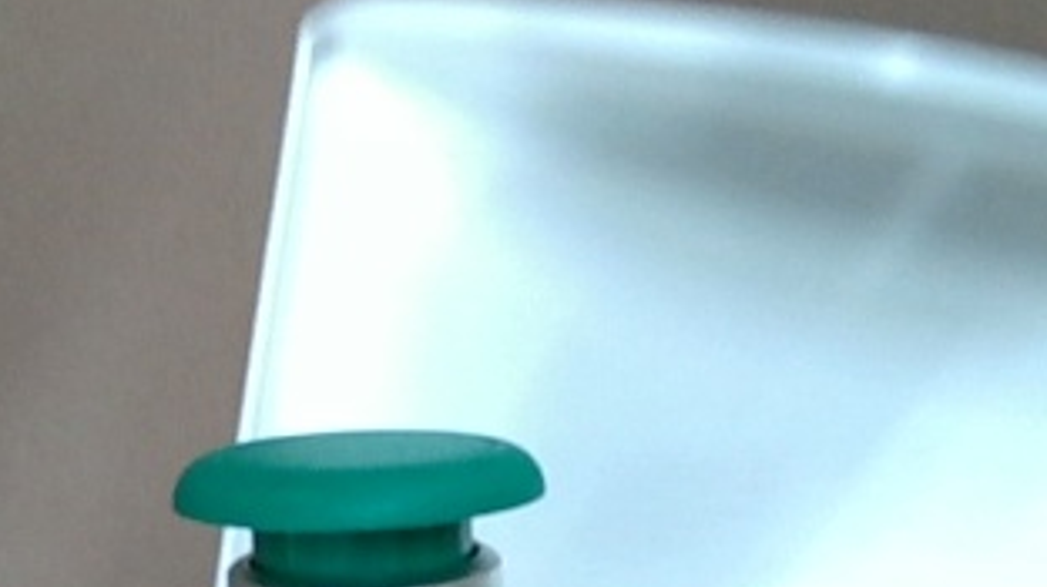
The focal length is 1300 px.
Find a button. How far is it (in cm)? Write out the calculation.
Location: (360, 488)
Edge pixels: (179, 511), (501, 511)
Span in pixels = 501 − 179 = 322 px
True span ≈ 3.3 cm
Distance = focal length × true span / span in pixels = 1300 × 3.3 / 322 = 13.3 cm
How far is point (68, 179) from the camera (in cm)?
28.1
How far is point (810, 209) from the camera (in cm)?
26.1
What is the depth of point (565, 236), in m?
0.27
